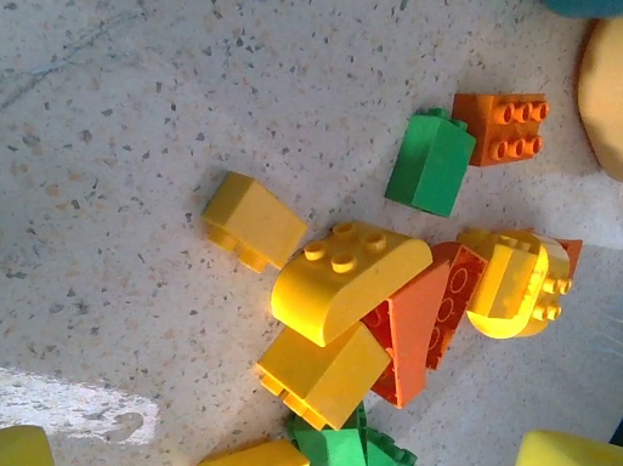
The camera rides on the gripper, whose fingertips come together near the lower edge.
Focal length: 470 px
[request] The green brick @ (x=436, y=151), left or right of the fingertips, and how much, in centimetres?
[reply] Right: 6.5 centimetres.
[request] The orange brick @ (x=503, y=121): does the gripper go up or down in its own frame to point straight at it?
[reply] Up.
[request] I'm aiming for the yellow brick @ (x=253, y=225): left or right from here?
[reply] Left.
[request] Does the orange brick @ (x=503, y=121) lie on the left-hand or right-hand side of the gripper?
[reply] Right.
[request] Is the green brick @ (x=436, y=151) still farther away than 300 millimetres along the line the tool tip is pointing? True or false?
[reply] False.
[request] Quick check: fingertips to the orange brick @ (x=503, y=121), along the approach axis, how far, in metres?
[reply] 0.153 metres.
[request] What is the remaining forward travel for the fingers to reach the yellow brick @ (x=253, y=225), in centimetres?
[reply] 8.0 centimetres.
